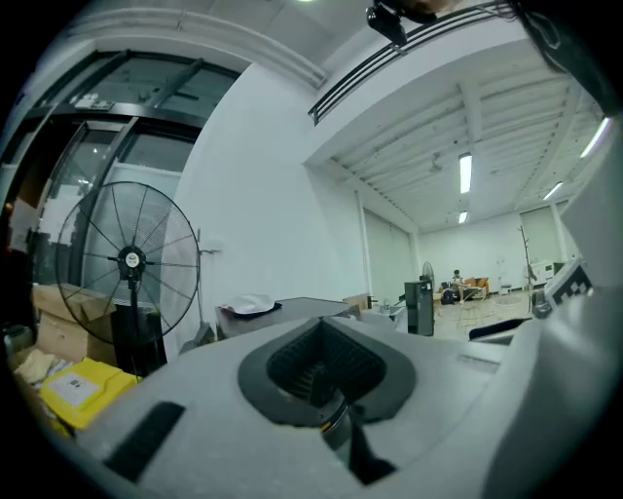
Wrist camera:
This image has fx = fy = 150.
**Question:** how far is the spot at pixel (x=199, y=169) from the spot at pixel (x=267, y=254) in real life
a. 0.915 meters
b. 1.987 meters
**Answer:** a.

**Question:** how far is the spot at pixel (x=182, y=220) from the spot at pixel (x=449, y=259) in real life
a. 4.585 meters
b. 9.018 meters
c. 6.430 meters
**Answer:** c.

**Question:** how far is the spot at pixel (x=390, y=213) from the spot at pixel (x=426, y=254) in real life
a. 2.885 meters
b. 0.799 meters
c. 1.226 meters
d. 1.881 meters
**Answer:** a.

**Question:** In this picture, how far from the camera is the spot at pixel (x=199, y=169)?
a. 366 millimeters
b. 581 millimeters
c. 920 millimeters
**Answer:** c.

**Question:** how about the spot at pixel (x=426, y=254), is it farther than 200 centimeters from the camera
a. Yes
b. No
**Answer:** a.

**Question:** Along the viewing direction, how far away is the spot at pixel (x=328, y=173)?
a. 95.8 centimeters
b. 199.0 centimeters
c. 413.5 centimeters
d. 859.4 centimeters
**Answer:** b.

